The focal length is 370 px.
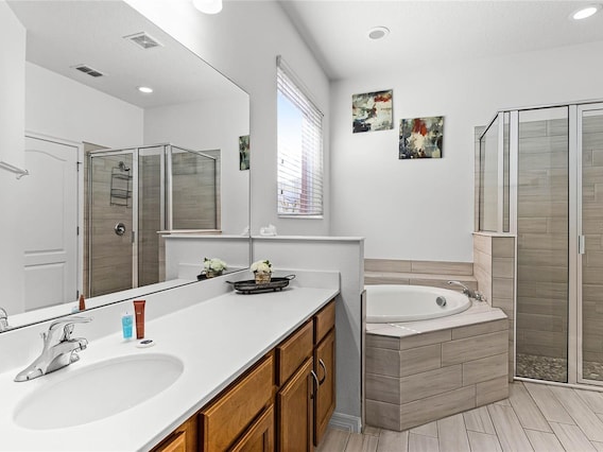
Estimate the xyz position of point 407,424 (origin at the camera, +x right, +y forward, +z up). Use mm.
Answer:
(582, 2044, -1096)

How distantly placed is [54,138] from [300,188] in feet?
7.06

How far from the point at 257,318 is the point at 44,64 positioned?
3.52ft

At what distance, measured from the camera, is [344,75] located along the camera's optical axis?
3768 millimetres

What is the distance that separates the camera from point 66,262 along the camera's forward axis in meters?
1.13

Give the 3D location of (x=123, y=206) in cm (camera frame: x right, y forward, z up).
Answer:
(-64, 132, 7)

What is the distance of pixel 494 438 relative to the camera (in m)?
1.95

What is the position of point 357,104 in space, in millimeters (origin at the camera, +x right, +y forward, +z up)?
(574, 3822, 1252)

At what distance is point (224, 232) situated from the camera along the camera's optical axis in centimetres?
201

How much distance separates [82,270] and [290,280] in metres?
1.12

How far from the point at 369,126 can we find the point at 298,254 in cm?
214

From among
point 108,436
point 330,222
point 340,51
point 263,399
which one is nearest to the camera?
point 108,436

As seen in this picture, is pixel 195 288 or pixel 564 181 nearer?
pixel 195 288

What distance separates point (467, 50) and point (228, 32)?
2317 mm

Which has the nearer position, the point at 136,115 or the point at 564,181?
the point at 136,115

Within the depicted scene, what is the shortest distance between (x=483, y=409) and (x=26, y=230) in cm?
249

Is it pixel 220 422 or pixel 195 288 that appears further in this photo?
pixel 195 288

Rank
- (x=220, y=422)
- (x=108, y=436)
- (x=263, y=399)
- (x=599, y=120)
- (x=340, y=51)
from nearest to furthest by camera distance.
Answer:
(x=108, y=436), (x=220, y=422), (x=263, y=399), (x=599, y=120), (x=340, y=51)

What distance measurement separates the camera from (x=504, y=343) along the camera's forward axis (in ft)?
7.76

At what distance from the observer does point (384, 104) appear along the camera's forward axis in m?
3.71

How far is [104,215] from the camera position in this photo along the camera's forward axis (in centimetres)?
125

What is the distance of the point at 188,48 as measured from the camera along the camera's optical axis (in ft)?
5.48

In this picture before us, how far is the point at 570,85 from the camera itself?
320cm
